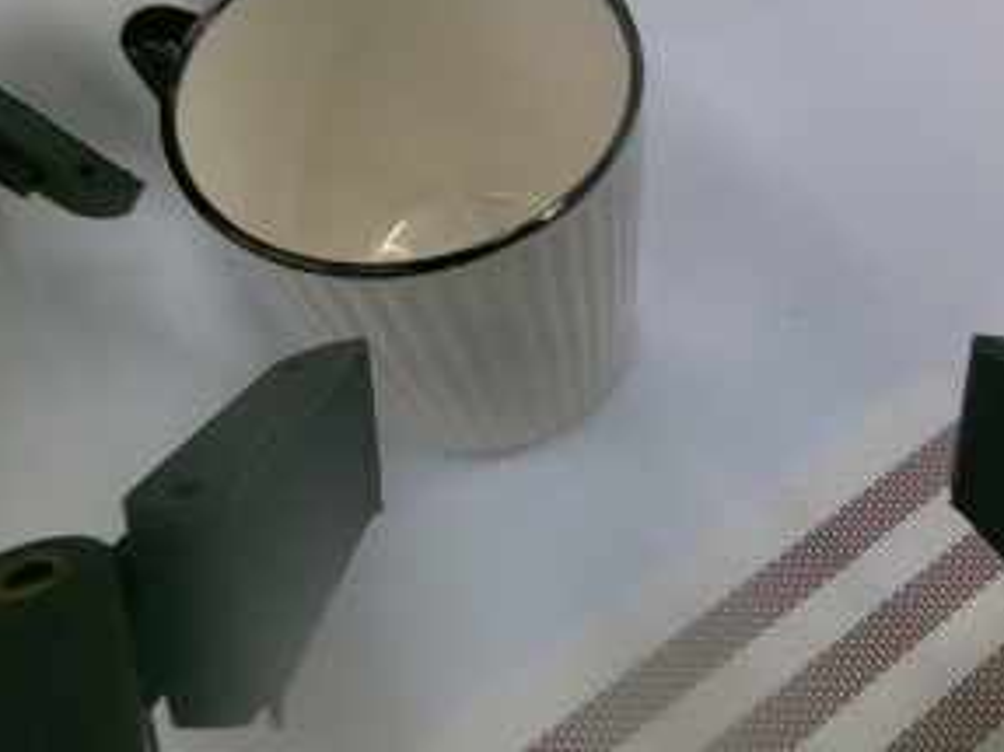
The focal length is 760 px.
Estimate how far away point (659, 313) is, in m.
0.221
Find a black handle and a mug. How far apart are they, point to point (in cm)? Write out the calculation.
Black handle: at (152, 36), depth ≈ 16.7 cm
Mug: at (400, 89), depth ≈ 19.1 cm
Offset across the image ≈ 4.9 cm
Depth offset = 19.1 - 16.7 = 2.4 cm
Distance = √(offset across the image² + depth offset²) = √(4.9² + 2.4²) = 5.5 cm
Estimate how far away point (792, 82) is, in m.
0.261
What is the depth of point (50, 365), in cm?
21.9
